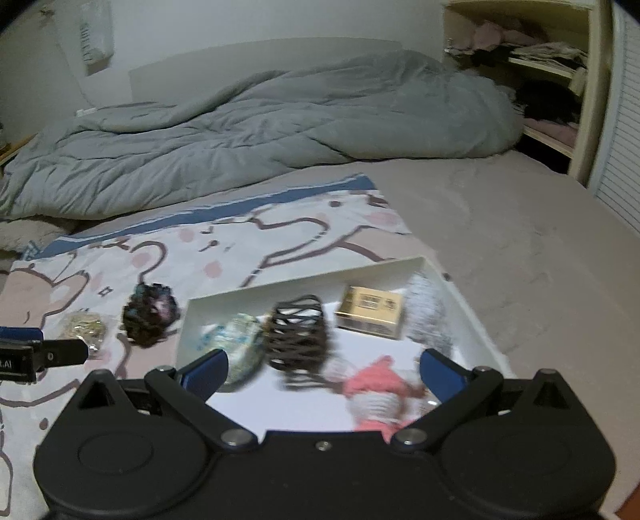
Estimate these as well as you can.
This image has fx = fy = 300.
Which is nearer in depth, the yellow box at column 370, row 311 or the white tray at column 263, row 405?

the white tray

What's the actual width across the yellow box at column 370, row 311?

2.9 inches

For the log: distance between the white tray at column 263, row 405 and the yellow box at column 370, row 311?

6.3 inches

